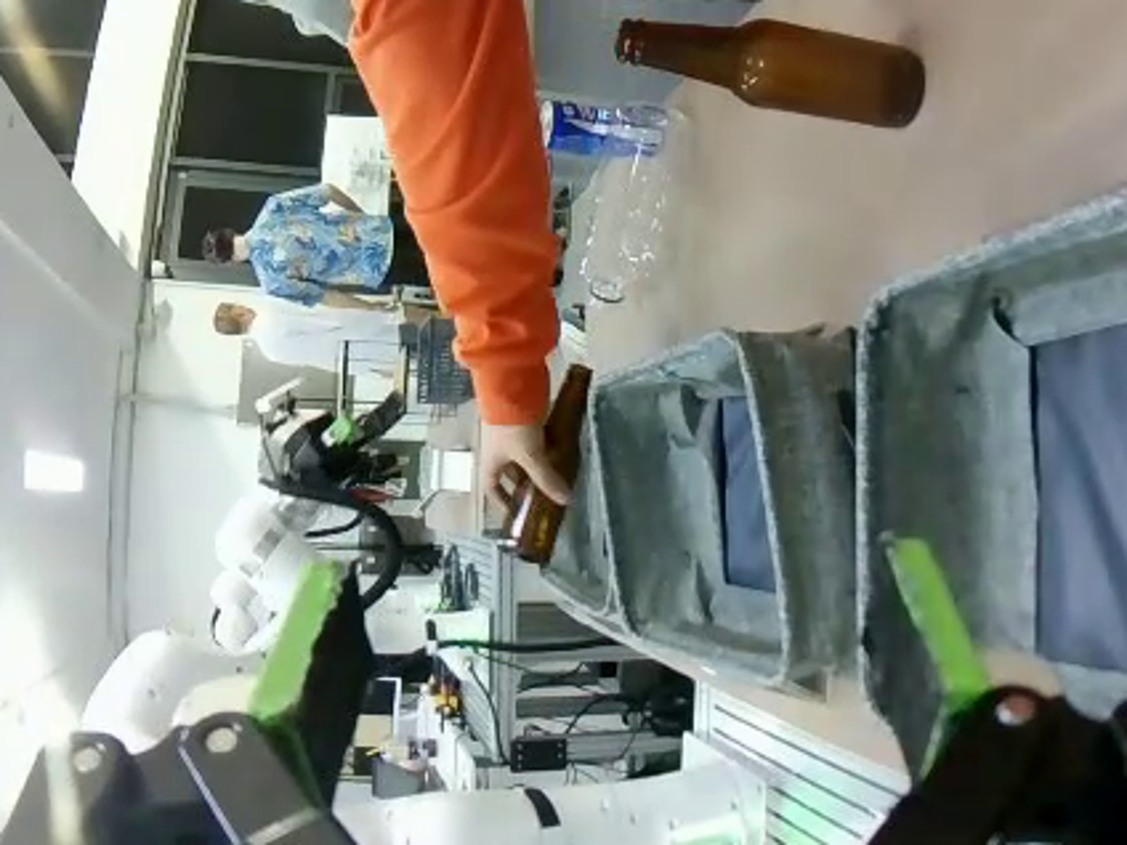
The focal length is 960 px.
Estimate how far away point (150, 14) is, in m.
5.554
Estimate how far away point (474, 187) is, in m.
0.702
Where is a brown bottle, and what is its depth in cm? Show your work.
Position in the image: (777, 65)
Endpoints: (764, 108), (778, 21)
Span in the image = √((778 − 764)² + (108 − 21)²) = 88 px
True span ≈ 5.3 cm
Depth = focal length × true span / span in the image = 960 × 5.3 / 88 = 57.8 cm
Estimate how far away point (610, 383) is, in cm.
78.4
